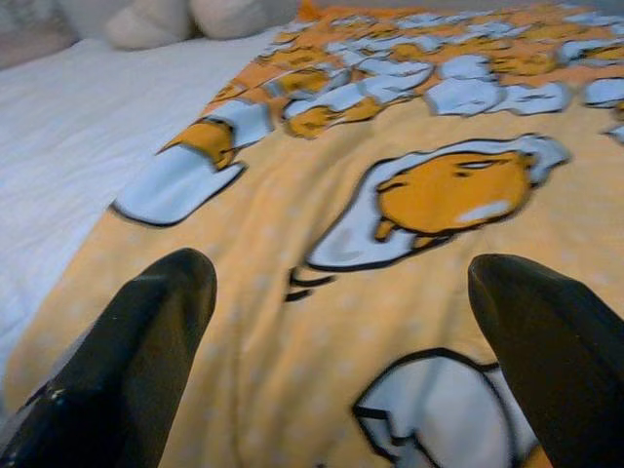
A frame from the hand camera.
Where along the depth axis is pixel x=587, y=337, counting from the camera? Tell me briefly. Estimated at 6.4 cm.
Work out which of pixel x=36, y=171 and pixel x=465, y=366 is closer to the camera. Answer in a sentence. It's pixel x=465, y=366.
Pixel x=619, y=269 closer than 10 cm to the lens? nope
Pixel x=253, y=260 nearer to the lens than pixel x=454, y=174? yep
From pixel x=619, y=269, how far is pixel x=454, y=174? Answer in a sentence. My estimate is 14.1 cm.
Please report the distance between the lens and pixel x=334, y=421. Tell me briefly. Roughly 24.3 cm.
